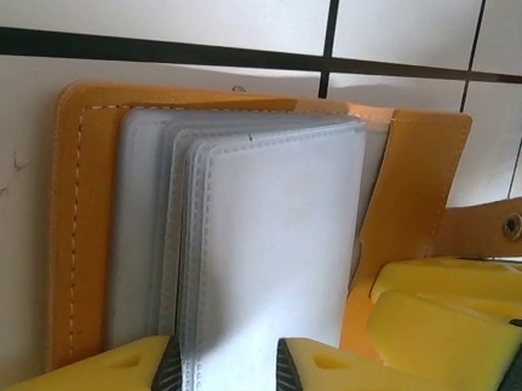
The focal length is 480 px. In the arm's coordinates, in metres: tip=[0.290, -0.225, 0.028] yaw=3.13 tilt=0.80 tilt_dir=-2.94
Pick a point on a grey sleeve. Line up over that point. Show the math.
Grey sleeve: at (267, 231)
Going straight down, the gripper lands at: (222, 354)
Error right in the picture ≈ 0.013 m
Error up in the picture ≈ 0.022 m
Picture right, in the arm's axes = (cos(yaw), sin(yaw)) = (cos(3.13), sin(3.13)) = (-1.000, 0.012)
Picture up, in the arm's axes = (-sin(yaw), cos(yaw)) = (-0.012, -1.000)
Move = error right × picture right + error up × picture up = 0.013 × (-1.000, 0.012) + 0.022 × (-0.012, -1.000) = (-0.013, -0.022) m
Goal = tip + move = (0.290, -0.225) + (-0.013, -0.022) = (0.277, -0.247) m
Distance to move = √((-0.013)² + (-0.022)²) = 0.026 m
Lined up already (within 0.02 m)? 0.026 ≥ 0.02, so no
